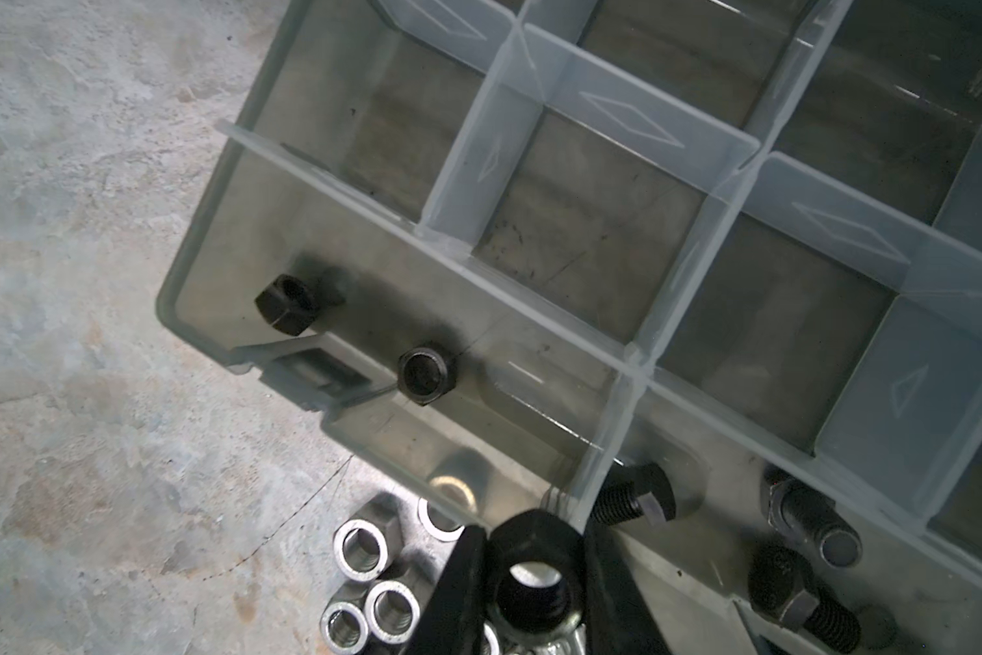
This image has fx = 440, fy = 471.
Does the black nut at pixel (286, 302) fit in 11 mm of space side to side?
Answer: No
